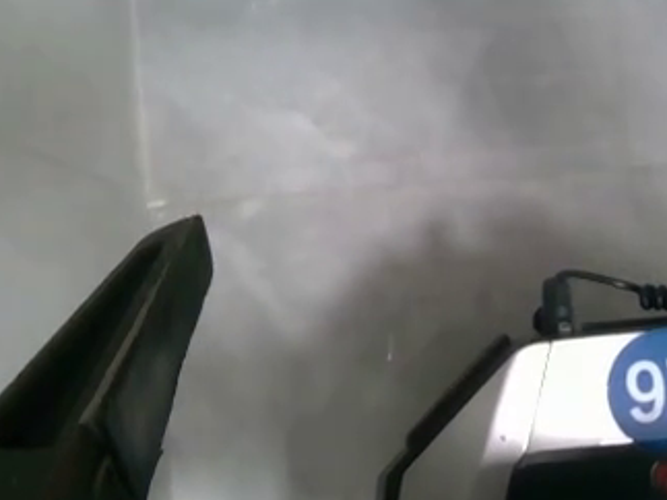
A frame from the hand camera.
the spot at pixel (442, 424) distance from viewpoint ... 53.5 cm
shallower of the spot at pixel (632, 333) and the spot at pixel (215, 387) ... The spot at pixel (632, 333)
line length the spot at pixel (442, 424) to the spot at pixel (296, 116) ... 40.3 cm
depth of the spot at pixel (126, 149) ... 75.1 cm
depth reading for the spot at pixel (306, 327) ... 77.7 cm
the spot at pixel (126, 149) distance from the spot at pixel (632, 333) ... 54.2 cm
